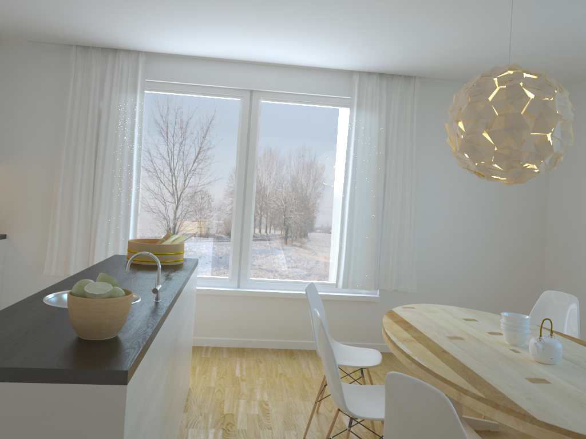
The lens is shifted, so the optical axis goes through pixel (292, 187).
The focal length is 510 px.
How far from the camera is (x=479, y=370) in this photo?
7.44 feet

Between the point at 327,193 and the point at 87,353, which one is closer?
the point at 87,353

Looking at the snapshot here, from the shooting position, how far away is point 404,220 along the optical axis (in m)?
4.92

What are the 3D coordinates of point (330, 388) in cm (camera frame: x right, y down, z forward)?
(18, 96, 242)

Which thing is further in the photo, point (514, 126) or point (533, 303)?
point (533, 303)

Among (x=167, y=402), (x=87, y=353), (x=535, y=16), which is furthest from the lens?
(x=535, y=16)

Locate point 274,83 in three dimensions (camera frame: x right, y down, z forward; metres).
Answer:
(-0.17, -1.00, 4.87)

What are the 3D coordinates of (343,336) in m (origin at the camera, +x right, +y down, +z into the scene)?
(0.49, 1.44, 4.91)

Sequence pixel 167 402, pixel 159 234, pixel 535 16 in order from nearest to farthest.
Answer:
pixel 167 402 < pixel 535 16 < pixel 159 234

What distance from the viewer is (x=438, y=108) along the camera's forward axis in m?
5.04

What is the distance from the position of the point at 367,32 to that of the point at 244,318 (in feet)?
9.21

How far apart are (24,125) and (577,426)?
4.68 metres

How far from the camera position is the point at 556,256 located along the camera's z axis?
4.95m

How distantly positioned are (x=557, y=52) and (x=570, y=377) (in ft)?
8.69

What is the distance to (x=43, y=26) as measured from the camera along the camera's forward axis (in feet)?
13.5

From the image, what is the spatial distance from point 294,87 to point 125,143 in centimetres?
167

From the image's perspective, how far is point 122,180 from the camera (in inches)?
181

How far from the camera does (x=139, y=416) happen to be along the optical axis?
1.61 m

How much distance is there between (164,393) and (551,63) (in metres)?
3.88

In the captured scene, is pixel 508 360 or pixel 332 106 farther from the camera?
pixel 332 106

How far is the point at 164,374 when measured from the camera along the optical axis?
7.15ft

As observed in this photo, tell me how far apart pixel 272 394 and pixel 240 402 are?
28 cm

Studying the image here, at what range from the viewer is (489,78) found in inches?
100
